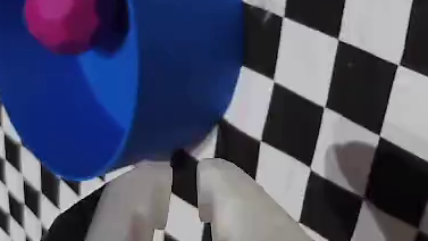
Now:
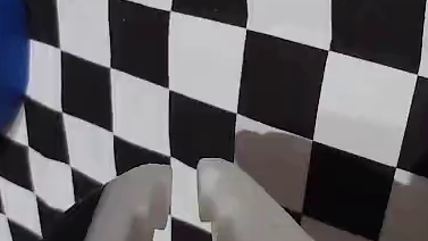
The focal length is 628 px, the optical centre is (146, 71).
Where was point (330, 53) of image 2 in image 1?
out of view
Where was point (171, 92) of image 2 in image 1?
[382, 139]
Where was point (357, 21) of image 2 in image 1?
out of view
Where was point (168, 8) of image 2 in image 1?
[397, 62]
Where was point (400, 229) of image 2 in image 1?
out of view
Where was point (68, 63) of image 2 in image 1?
[280, 95]
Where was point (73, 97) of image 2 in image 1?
[277, 128]
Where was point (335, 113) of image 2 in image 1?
out of view
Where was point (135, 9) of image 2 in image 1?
[364, 57]
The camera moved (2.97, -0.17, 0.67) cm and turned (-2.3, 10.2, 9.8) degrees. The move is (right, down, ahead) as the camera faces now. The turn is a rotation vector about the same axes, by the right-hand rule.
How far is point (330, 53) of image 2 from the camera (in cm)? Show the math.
Match in image 1: out of view, so can't triangulate
Depth ≈ 12.4 cm
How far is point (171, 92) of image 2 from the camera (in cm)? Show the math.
Match in image 1: (382, 139)
Lens distortion: too large to triangulate
Depth ≈ 15.7 cm
